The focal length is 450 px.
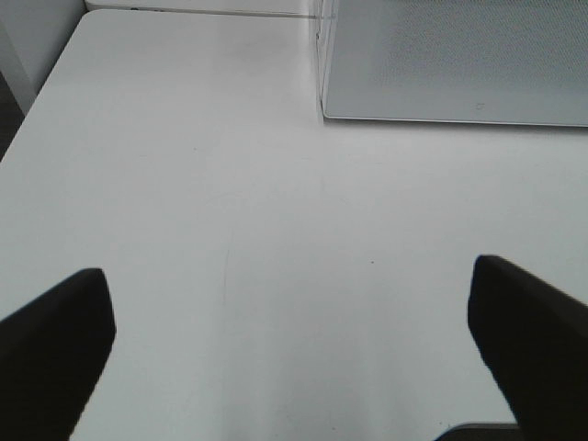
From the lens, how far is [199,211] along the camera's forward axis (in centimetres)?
45.2

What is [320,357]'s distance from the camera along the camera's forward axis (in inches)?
14.25

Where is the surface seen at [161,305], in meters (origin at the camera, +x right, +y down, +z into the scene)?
(-0.111, 0.089, 0.385)

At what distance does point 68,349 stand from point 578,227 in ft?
1.618

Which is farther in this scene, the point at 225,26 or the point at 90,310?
the point at 225,26

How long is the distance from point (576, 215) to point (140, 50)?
57.0 centimetres

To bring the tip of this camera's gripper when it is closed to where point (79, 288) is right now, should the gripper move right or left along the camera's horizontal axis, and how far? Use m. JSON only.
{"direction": "left", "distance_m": 0.048}

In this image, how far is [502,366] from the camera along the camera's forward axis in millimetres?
109

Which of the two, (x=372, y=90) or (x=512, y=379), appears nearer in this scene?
(x=512, y=379)

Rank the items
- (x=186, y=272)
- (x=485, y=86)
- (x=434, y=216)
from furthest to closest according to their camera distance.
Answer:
(x=485, y=86), (x=434, y=216), (x=186, y=272)

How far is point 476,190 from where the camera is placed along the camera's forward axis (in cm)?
48.6

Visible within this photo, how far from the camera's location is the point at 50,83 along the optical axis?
57.1 centimetres

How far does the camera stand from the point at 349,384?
350 mm

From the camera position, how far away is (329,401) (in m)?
0.342

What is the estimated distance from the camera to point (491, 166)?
510mm

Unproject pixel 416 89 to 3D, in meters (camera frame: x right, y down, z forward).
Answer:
(0.137, -0.122, 0.503)

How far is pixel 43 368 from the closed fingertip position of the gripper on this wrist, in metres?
0.058

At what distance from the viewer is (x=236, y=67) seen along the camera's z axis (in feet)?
2.006

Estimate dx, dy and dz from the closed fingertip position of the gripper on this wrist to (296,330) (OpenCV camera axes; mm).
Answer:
(3, 76, 255)

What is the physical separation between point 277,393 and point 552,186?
14.42 inches

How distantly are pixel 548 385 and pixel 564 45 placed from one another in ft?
1.545

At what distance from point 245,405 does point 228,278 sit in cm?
10.8

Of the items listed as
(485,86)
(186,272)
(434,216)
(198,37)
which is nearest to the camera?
(186,272)

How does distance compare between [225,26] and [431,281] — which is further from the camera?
[225,26]

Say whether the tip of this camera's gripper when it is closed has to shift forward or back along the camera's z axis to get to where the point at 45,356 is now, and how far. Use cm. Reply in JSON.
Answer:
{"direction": "back", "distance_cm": 3.1}

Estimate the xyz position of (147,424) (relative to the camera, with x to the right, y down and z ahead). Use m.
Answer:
(-0.103, 0.160, 0.325)

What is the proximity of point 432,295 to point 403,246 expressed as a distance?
54 millimetres
